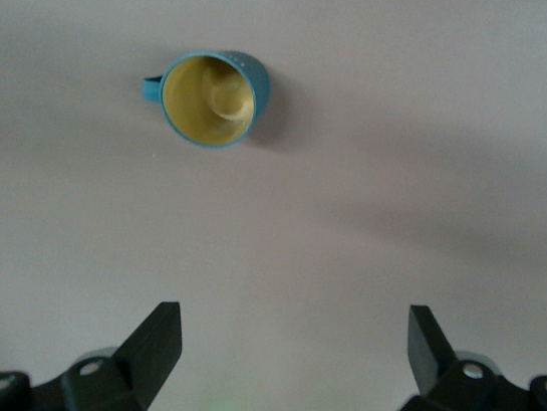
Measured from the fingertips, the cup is 31.1cm away.
